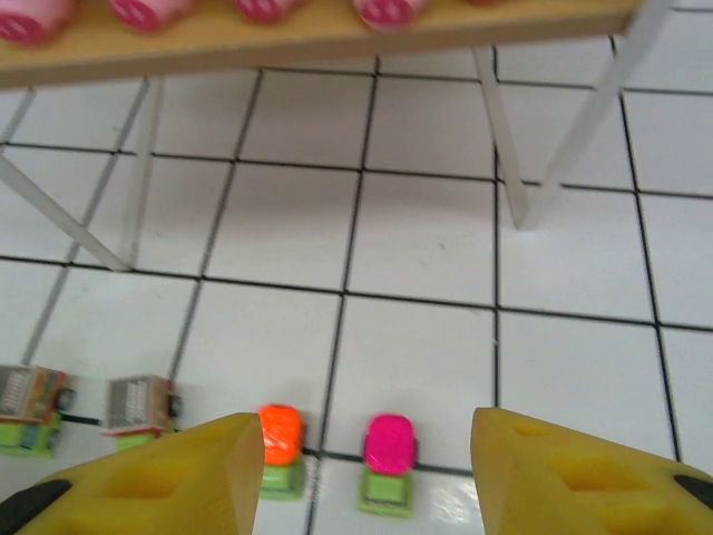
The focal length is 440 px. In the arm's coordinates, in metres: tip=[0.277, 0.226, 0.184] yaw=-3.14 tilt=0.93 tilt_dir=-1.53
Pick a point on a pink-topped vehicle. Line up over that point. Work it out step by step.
Pink-topped vehicle: pixel (390, 451)
Spot straight below the gripper: (380, 468)
Gap right in the image: about 0.006 m
Gap up in the image: about 0.007 m
Image right, in the arm's axes = (cos(yaw), sin(yaw)) = (cos(-3.14), sin(-3.14)) = (-1.000, -0.002)
Image up, in the arm's axes = (-sin(yaw), cos(yaw)) = (0.002, -1.000)
Move = gap right * image right + gap up * image up = 0.006 * (-1.000, -0.002) + 0.007 * (0.002, -1.000) = (-0.006, -0.007) m
Goal = tip + move = (0.277, 0.226) + (-0.006, -0.007) = (0.271, 0.219) m
Distance to move = sqrt((-0.006)^2 + (-0.007)^2) = 0.009 m
Lined up before moving (within 0.02 m)? 0.009 < 0.02, so yes
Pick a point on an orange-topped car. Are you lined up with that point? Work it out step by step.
Orange-topped car: pixel (283, 429)
Spot straight below the gripper: (380, 468)
Gap right in the image: about -0.049 m
Gap up in the image: about 0.018 m
Image right, in the arm's axes = (cos(yaw), sin(yaw)) = (cos(-3.14), sin(-3.14)) = (-1.000, -0.002)
Image up, in the arm's axes = (-sin(yaw), cos(yaw)) = (0.002, -1.000)
Move = gap right * image right + gap up * image up = -0.049 * (-1.000, -0.002) + 0.018 * (0.002, -1.000) = (0.049, -0.018) m
Goal = tip + move = (0.277, 0.226) + (0.049, -0.018) = (0.326, 0.208) m
Distance to move = sqrt(0.049^2 + (-0.018)^2) = 0.052 m
Lined up (within 0.02 m)? 0.052 >= 0.02, so no
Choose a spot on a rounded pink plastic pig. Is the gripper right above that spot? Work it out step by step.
Rounded pink plastic pig: pixel (28, 21)
Spot straight below the gripper: (380, 468)
Gap right in the image: about -0.119 m
Gap up in the image: about 0.142 m
Image right, in the arm's axes = (cos(yaw), sin(yaw)) = (cos(-3.14), sin(-3.14)) = (-1.000, -0.002)
Image up, in the arm's axes = (-sin(yaw), cos(yaw)) = (0.002, -1.000)
Move = gap right * image right + gap up * image up = -0.119 * (-1.000, -0.002) + 0.142 * (0.002, -1.000) = (0.119, -0.142) m
Goal = tip + move = (0.277, 0.226) + (0.119, -0.142) = (0.396, 0.084) m
Distance to move = sqrt(0.119^2 + (-0.142)^2) = 0.185 m
Lined up (within 0.02 m)? 0.185 >= 0.02, so no
